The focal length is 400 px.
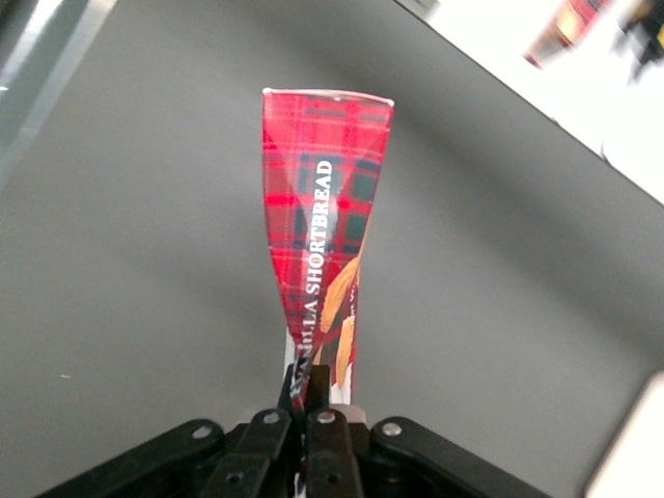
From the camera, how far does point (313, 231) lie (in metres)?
0.130

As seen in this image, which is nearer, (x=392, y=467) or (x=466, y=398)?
(x=392, y=467)

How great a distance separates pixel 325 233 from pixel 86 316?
53.5cm

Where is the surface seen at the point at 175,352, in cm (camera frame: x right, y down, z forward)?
(-22.1, 13.6, 55.8)

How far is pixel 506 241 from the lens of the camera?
0.586 metres

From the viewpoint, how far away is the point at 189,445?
0.102m

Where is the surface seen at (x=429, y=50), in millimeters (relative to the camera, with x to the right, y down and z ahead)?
(127, -275, 539)

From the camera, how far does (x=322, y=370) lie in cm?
13.9

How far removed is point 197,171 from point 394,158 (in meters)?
0.266

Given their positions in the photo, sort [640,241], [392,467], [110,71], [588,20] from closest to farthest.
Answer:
[392,467], [110,71], [588,20], [640,241]

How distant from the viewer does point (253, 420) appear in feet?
0.383

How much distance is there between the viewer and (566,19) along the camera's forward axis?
1.800 feet

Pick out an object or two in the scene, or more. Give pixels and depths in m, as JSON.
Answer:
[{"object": "red cookie box", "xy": [323, 232], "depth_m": 0.130}]

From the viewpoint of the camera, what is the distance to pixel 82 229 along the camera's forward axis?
525 mm

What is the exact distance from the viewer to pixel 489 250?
58.5cm

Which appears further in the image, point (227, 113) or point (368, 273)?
point (368, 273)

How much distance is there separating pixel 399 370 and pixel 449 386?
0.082 meters
